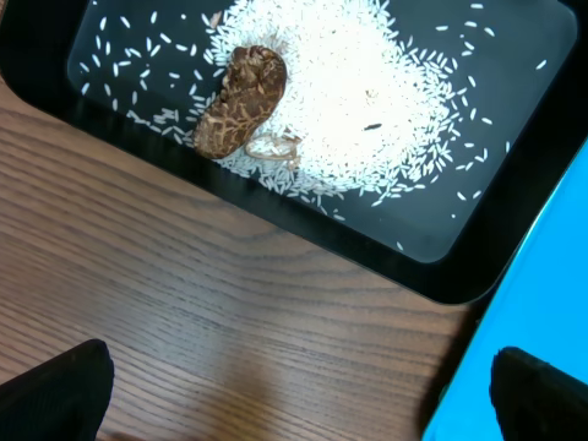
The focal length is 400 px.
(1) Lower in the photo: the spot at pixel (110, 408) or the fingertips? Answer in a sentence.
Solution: In the photo, the spot at pixel (110, 408) appears lower than the fingertips.
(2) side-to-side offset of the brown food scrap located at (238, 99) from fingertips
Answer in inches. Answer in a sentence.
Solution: Centering the tool tip on the brown food scrap located at (238, 99) calls for a sideways translation of 1.3in left.
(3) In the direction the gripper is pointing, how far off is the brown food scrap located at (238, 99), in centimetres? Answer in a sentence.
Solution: The approach depth from the fingertips to the brown food scrap located at (238, 99) is about 13.5cm.
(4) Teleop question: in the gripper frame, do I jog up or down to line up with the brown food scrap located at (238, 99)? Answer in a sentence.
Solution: In the gripper's own frame, the vertical direction toward the brown food scrap located at (238, 99) is up.
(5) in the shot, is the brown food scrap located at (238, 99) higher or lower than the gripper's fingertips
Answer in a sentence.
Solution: In the shot, the brown food scrap located at (238, 99) appears higher than the gripper's fingertips.
